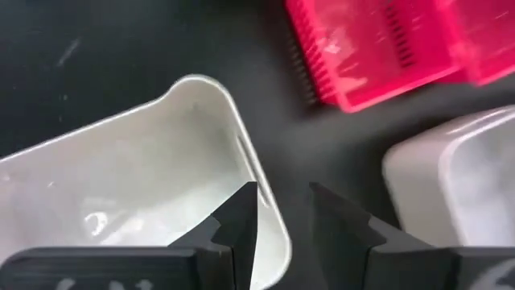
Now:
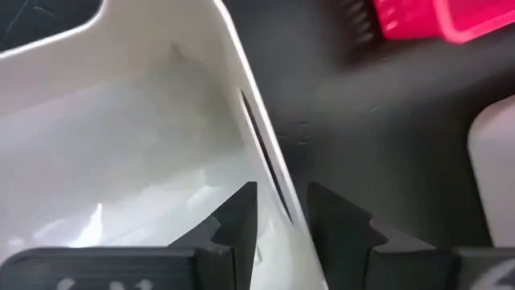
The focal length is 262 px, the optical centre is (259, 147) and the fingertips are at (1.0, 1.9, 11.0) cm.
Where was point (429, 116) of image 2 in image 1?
[355, 153]
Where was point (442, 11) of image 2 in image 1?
[340, 94]
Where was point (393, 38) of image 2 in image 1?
[327, 103]
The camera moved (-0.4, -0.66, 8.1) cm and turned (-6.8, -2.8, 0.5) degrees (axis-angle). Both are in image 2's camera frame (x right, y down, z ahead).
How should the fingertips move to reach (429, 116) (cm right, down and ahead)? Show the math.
Match in image 1: (355, 153)
Lens distortion: small
Corrected for the turn = (355, 153) rotated by (6.8, 2.8, -0.5) degrees = (370, 121)
Disparity in x = 370 - 429 = -59 px
Pixels from centre = 370 - 259 = 111 px
Depth = (focal length * move right - pixels from centre * move ahead) / disparity = (262 * (-0.4) - 111 * 8.1) / (-59) = (-104.8 - 899.1) / (-59) = -1003.9 / (-59) = 17.0 cm
Right of the camera = (x - centre x) * depth / focal length = (429 - 259) * 17.0 / 262 = 11.0 cm
Down from the camera = (y - centre y) * depth / focal length = (116 - 147) * 17.0 / 262 = -2.0 cm
Offset = (right, down, depth) - fingertips = (11.0, -2.0, 17.0) - (1.0, 1.9, 11.0) = (10.0, -3.9, 6.0) cm
Between the fingers? no
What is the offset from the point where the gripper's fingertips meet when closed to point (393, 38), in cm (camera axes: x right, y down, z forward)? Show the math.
Match in image 1: (327, 103)
Lens distortion: small
Corrected for the turn = (327, 103) rotated by (6.8, 2.8, -0.5) degrees = (342, 69)
Disparity in x = 342 - 393 = -51 px
Pixels from centre = 342 - 259 = 83 px
Depth = (focal length * move right - pixels from centre * move ahead) / disparity = (262 * (-0.4) - 83 * 8.1) / (-51) = (-104.8 - 672.3) / (-51) = -777.1 / (-51) = 15.2 cm
Right of the camera = (x - centre x) * depth / focal length = (393 - 259) * 15.2 / 262 = 7.8 cm
Down from the camera = (y - centre y) * depth / focal length = (38 - 147) * 15.2 / 262 = -6.3 cm
Offset = (right, down, depth) - fingertips = (7.8, -6.3, 15.2) - (1.0, 1.9, 11.0) = (6.8, -8.2, 4.2) cm
Between the fingers? no
